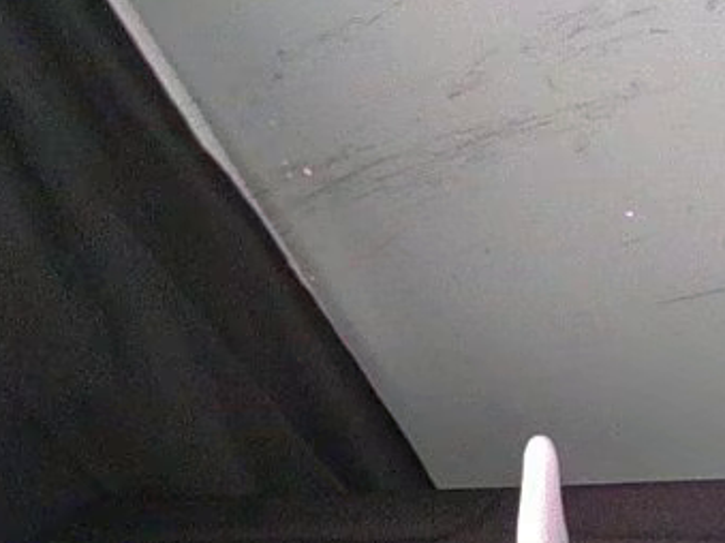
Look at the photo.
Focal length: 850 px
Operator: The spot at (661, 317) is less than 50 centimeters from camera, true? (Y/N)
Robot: N
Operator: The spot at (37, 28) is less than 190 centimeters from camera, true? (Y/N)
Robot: Y
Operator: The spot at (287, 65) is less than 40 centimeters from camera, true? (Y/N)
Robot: N
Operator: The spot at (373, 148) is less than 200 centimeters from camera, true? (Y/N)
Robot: Y
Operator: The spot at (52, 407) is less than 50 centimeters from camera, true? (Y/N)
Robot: N
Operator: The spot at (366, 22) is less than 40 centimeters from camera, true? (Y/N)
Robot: N
